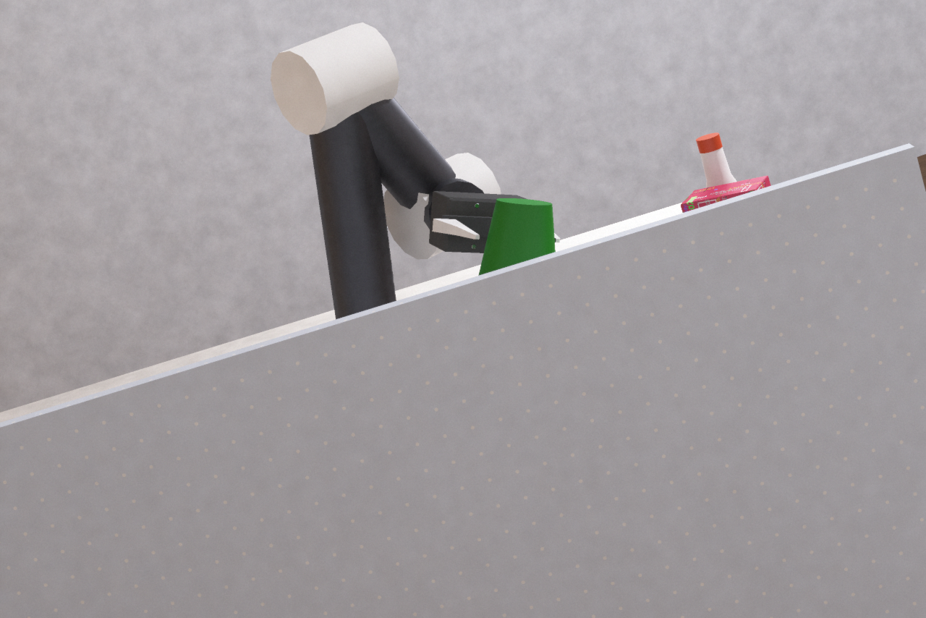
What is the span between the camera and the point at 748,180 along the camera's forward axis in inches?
88.72

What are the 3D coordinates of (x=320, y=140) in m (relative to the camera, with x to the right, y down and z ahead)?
(-0.156, -0.183, 1.988)

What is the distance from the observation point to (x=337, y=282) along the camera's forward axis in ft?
6.799

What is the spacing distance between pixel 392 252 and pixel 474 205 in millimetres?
3316

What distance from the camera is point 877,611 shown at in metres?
1.837

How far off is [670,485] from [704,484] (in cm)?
3.4

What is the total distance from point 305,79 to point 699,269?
1.580 ft

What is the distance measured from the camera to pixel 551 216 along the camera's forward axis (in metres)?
1.833

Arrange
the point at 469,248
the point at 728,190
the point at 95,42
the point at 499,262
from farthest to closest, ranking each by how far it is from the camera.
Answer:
the point at 95,42, the point at 728,190, the point at 469,248, the point at 499,262

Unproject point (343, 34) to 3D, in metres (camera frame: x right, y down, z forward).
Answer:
(-0.129, -0.296, 1.968)

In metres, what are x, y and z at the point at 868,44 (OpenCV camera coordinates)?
(1.184, -0.772, 5.322)

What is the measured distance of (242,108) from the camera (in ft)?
16.725

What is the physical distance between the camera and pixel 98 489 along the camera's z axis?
179.2 cm

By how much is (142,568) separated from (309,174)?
11.195ft

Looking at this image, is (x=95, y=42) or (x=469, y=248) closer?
(x=469, y=248)

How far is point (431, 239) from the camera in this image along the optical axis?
6.506 feet

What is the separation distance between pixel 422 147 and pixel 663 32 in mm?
3305

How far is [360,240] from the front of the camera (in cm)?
203.7

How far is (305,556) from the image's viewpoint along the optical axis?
181.3cm

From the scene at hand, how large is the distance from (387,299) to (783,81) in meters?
3.442

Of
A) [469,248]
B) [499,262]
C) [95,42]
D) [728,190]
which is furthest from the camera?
[95,42]

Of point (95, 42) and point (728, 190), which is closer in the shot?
point (728, 190)

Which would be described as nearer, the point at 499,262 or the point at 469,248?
the point at 499,262
